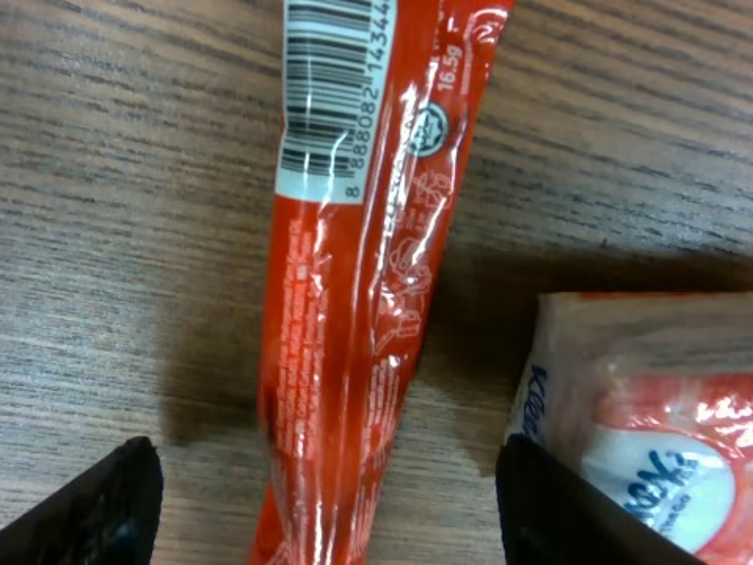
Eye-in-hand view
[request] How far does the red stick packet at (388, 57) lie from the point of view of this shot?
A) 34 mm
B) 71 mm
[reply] B)
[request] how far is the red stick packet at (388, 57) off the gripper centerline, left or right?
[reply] Right: 9 mm.
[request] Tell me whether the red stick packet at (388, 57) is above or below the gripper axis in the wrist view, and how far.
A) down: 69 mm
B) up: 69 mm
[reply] B)
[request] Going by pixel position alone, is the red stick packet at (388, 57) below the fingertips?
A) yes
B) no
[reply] B)
